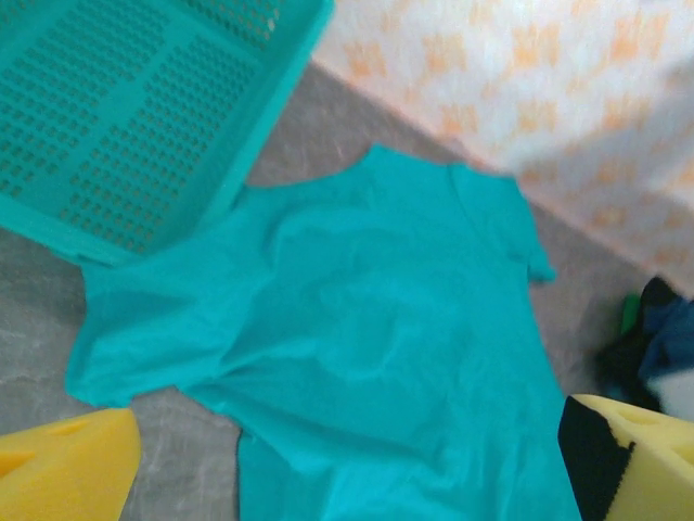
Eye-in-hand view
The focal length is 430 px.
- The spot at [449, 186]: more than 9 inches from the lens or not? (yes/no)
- yes
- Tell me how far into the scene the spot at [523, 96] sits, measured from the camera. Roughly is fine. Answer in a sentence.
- The z-distance from the camera to the spot at [523, 96] is 20 inches.
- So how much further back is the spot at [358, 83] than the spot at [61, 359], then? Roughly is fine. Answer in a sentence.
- The spot at [358, 83] is more remote from the camera than the spot at [61, 359] by 9 inches.
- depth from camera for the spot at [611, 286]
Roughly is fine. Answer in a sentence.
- Relative to the camera, the spot at [611, 286] sits at a depth of 25 inches.
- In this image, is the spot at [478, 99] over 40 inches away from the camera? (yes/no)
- no
